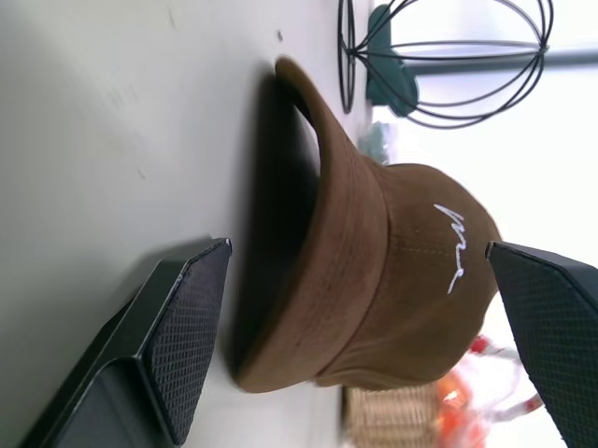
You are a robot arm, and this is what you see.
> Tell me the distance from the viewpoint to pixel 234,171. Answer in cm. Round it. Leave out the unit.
12
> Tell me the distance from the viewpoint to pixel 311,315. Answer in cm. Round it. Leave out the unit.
11
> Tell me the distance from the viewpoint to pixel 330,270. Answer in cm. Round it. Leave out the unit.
11
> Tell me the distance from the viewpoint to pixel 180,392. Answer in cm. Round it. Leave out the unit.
7
